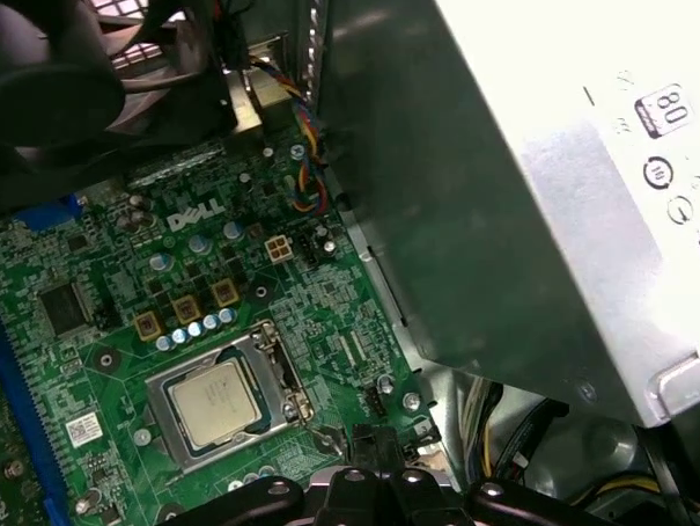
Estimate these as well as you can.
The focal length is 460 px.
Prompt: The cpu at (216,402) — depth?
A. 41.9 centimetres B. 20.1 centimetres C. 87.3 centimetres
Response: B. 20.1 centimetres

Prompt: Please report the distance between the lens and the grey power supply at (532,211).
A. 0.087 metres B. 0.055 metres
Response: A. 0.087 metres

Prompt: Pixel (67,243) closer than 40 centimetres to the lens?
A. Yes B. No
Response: A. Yes

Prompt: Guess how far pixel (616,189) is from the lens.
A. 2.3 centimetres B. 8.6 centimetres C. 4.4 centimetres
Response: B. 8.6 centimetres

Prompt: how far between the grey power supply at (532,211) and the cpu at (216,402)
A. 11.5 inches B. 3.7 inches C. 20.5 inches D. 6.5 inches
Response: D. 6.5 inches

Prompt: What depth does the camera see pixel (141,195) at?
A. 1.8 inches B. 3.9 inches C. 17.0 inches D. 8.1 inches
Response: D. 8.1 inches

